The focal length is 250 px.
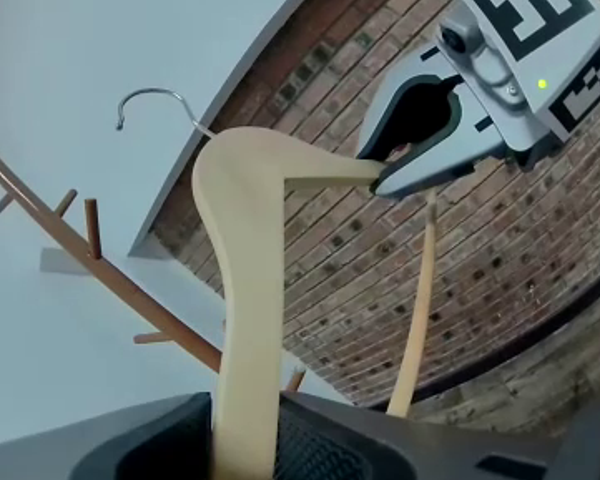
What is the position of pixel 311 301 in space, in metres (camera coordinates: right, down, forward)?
(0.047, 0.223, 0.914)

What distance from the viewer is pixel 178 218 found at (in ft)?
2.754

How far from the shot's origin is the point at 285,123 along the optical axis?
68.6cm

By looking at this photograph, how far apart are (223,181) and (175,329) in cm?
28.3

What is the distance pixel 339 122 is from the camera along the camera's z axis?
671 millimetres

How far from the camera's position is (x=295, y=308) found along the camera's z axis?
3.074ft

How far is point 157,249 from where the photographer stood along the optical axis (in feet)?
2.865

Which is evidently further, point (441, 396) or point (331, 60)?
point (441, 396)

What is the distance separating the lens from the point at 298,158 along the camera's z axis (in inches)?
6.40

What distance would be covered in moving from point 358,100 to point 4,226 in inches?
49.30

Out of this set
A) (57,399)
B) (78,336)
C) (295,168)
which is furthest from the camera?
(78,336)

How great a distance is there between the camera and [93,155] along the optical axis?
0.603 meters

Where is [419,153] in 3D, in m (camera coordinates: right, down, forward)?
(0.084, -0.060, 0.175)

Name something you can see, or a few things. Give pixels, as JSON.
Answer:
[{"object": "brick wall", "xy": [491, 286]}, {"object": "hook", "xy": [140, 92]}]

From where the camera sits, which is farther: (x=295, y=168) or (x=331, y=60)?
(x=331, y=60)

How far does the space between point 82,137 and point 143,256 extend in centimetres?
47.7

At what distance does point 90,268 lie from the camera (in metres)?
0.275

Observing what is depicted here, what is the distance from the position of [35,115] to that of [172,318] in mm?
953
